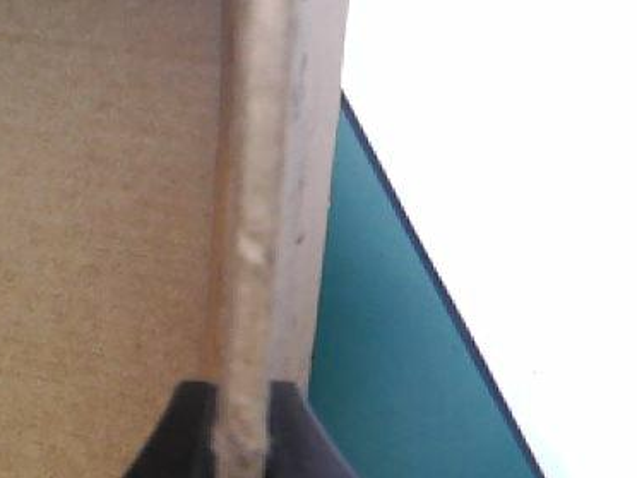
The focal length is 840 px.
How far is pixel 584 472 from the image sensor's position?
0.864 ft

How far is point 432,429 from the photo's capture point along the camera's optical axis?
0.257 metres

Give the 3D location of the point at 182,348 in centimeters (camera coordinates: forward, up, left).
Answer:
(18.7, -2.4, 3.0)

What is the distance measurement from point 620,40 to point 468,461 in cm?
13.1

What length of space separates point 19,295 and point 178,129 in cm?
5.4

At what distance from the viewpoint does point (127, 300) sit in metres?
0.186

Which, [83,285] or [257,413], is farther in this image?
[83,285]

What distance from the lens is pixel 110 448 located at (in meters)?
0.192

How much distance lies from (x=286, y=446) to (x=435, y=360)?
16.3 cm

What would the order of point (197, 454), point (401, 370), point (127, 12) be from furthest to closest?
point (401, 370), point (127, 12), point (197, 454)

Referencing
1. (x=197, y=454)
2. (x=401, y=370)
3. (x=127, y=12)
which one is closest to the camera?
(x=197, y=454)

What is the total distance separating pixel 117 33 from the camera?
17.6cm

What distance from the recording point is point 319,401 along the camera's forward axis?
0.256 metres

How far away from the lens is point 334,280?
254mm

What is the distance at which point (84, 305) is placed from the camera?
0.187 m

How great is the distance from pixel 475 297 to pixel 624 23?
9.0 centimetres

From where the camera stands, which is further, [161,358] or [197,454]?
[161,358]

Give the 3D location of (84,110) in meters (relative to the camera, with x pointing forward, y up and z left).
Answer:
(0.179, 0.028, 0.051)

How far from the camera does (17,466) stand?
19.6cm

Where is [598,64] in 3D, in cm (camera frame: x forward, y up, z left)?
(25.8, 5.1, -8.1)

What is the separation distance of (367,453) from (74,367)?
9.9cm

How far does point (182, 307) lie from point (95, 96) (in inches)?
1.96
